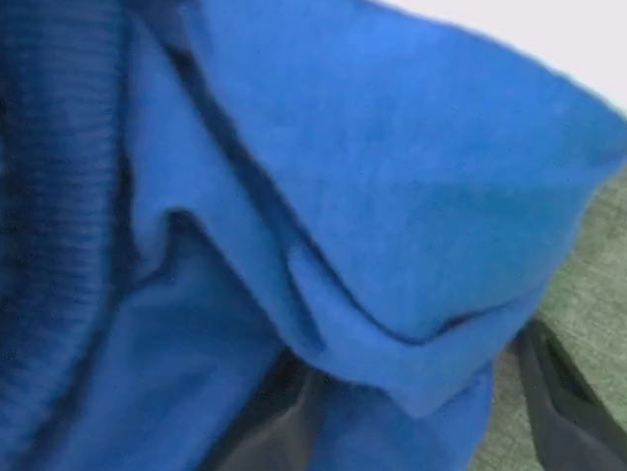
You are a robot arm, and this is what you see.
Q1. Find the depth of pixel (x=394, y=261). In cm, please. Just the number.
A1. 6.0

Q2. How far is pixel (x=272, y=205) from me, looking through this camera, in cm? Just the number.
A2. 7.4

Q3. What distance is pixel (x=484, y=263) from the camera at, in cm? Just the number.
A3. 5.9

